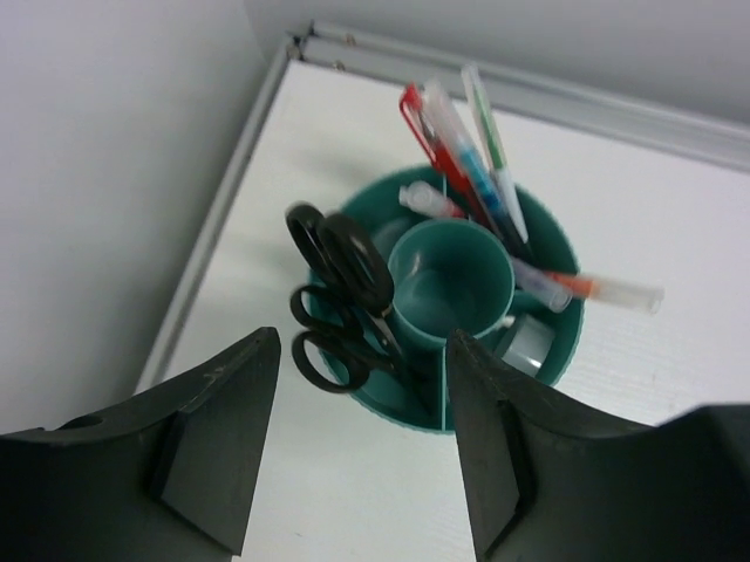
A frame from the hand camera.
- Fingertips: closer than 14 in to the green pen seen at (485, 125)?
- Yep
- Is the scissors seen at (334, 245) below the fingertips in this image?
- Nope.
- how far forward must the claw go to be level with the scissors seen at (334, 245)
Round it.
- 2 in or so.
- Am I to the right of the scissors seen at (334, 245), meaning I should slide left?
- Yep
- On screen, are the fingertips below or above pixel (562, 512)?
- In the picture, the fingertips are above pixel (562, 512).
